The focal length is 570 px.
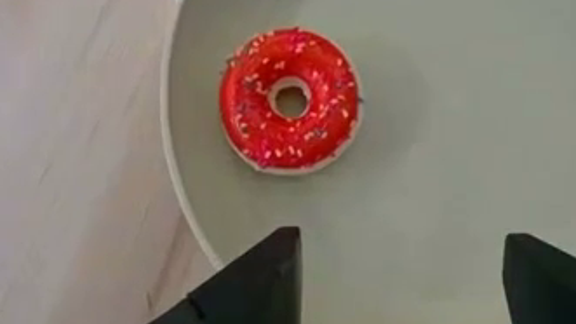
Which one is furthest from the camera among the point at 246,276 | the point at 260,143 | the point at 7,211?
the point at 7,211

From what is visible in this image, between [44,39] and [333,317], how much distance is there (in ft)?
0.49

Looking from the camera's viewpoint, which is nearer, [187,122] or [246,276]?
[246,276]

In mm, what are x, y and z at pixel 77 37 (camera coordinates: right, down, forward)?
(-78, -47, 223)

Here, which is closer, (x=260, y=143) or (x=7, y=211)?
(x=260, y=143)

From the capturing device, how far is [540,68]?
199 mm

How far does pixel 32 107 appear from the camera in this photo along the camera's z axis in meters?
0.22

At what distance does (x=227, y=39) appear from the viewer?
0.20 m

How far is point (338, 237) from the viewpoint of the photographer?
19.3cm

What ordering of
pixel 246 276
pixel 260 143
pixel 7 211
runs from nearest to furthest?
pixel 246 276, pixel 260 143, pixel 7 211

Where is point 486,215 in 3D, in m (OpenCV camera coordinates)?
(0.070, 0.019, 0.193)

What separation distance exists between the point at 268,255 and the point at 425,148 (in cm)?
12.0

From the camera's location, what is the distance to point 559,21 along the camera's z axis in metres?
0.20

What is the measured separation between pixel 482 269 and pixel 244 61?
0.11m

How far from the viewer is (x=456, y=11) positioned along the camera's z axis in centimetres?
20.5

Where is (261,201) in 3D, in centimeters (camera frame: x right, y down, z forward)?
(-0.8, 1.3, 19.1)

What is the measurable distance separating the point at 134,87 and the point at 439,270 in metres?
0.13

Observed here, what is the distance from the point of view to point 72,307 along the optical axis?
0.21 meters

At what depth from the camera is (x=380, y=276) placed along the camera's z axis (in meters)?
0.19

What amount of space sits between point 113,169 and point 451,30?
134mm

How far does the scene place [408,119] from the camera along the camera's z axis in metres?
0.20

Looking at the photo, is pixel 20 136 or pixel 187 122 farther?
pixel 20 136
